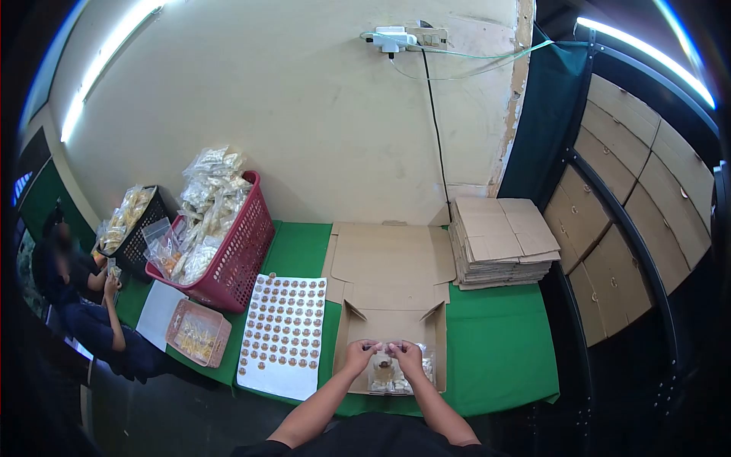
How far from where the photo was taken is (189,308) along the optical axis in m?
0.762

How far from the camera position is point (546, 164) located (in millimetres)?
685

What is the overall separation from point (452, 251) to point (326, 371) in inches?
26.30

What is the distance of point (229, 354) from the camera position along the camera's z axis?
65.2cm

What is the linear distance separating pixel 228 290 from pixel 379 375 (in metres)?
0.566

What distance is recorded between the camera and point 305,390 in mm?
583

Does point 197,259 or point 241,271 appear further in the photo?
point 241,271

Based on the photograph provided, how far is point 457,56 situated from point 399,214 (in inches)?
26.69

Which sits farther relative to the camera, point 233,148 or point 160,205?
point 160,205

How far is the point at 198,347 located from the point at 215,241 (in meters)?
0.443

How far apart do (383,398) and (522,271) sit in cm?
66.4

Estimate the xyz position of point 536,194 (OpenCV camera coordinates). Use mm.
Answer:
(680, -109, 788)

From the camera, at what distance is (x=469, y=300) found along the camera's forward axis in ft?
2.529

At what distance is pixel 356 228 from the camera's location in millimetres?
1037

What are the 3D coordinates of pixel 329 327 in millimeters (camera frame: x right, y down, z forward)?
(-145, 370, 744)

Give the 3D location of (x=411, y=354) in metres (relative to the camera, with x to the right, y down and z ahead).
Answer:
(0.100, 0.333, 0.513)

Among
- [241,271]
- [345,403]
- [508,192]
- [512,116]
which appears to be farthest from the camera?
[508,192]

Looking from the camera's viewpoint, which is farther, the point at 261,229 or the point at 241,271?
the point at 261,229

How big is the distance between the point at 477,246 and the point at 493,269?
0.122 meters

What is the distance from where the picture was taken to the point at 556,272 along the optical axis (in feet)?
2.252

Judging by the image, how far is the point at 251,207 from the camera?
2.617 ft

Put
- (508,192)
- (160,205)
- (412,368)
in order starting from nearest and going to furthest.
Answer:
(412,368), (508,192), (160,205)

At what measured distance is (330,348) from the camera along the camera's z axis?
685mm
